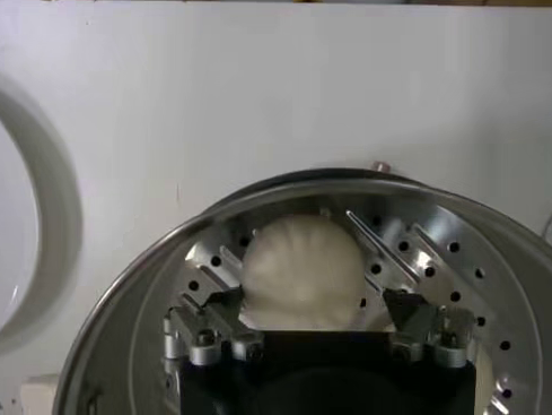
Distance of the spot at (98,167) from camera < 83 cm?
yep
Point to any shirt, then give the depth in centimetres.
I'd need a view that shows the shirt, and this one doesn't.
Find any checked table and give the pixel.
This photo doesn't show any checked table.
